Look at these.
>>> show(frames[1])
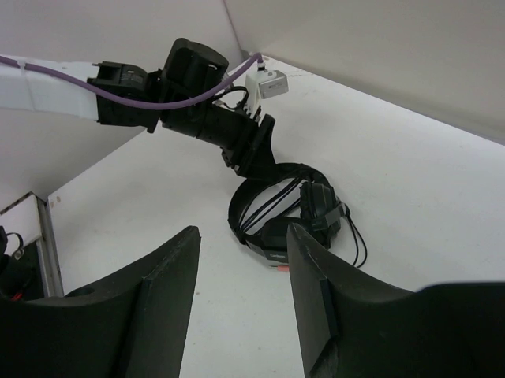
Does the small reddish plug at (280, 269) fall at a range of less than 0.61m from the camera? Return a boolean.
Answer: true
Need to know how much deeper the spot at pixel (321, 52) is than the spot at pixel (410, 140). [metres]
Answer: 0.163m
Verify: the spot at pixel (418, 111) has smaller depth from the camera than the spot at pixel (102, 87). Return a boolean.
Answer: false
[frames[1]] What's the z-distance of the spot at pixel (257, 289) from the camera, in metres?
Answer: 0.444m
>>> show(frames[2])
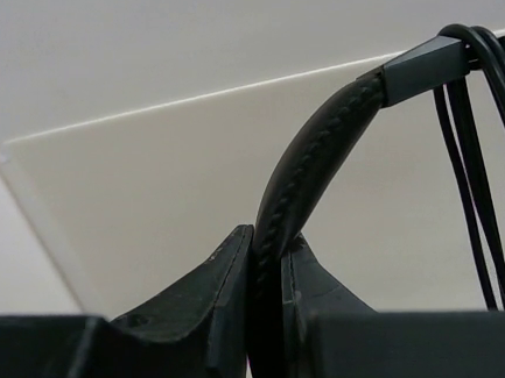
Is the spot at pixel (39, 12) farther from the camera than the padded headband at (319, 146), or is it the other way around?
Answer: the spot at pixel (39, 12)
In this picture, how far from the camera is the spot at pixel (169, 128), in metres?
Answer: 0.522m
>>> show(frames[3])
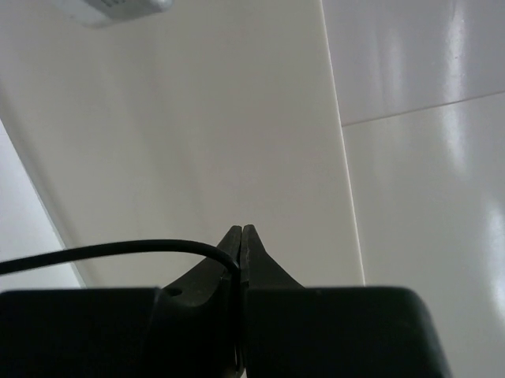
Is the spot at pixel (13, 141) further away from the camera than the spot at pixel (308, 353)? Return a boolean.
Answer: true
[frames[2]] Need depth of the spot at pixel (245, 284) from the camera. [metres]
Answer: 0.109m
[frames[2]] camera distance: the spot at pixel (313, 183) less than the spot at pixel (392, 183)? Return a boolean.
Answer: true
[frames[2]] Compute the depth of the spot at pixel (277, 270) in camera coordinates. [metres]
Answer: 0.110m
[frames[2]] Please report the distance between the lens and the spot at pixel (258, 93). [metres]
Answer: 0.486m
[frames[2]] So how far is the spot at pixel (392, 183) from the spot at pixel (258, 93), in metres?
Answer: 0.185m
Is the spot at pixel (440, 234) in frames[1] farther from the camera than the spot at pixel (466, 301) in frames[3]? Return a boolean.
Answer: false
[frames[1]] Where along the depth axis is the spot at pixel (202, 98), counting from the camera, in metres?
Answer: 0.376m
